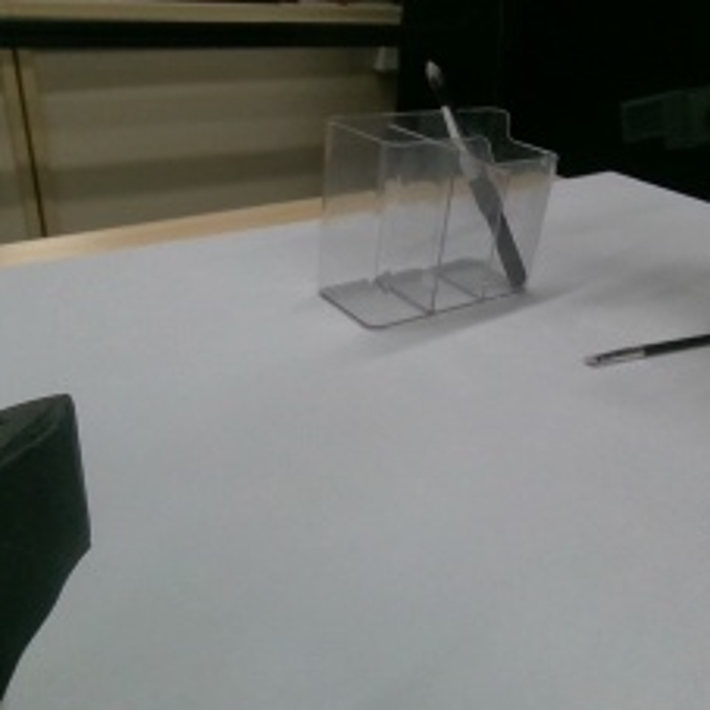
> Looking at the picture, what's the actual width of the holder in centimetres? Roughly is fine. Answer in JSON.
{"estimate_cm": 13}
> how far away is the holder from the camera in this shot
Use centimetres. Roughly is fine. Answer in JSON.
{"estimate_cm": 35}
